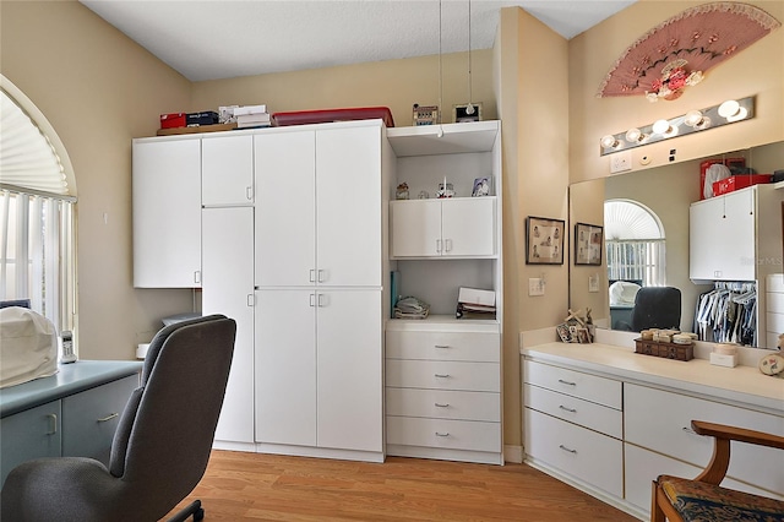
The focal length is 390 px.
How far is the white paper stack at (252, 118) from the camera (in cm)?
278.7
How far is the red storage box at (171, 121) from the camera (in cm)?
294.9
